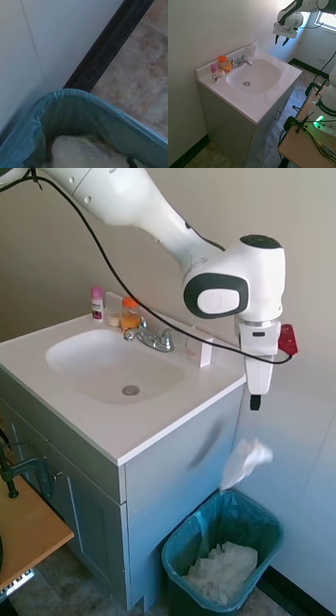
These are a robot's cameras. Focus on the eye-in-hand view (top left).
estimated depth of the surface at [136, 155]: 0.783 m
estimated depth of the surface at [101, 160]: 0.800 m
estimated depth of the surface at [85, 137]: 0.804 m
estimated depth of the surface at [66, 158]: 0.797 m
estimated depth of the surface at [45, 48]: 0.633 m
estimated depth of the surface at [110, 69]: 1.035 m
